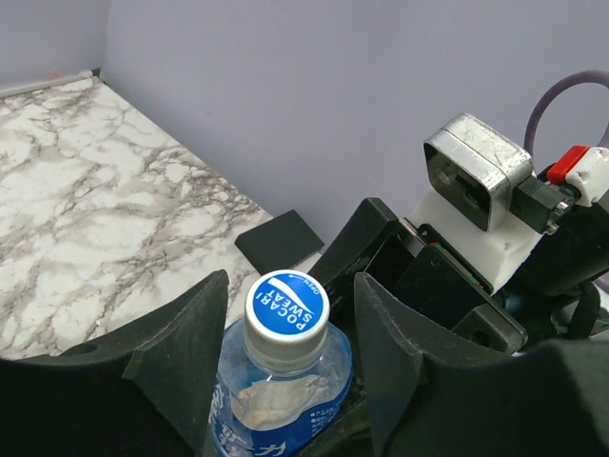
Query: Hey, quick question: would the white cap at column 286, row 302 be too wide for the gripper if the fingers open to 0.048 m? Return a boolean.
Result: false
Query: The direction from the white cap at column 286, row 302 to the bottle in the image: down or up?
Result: down
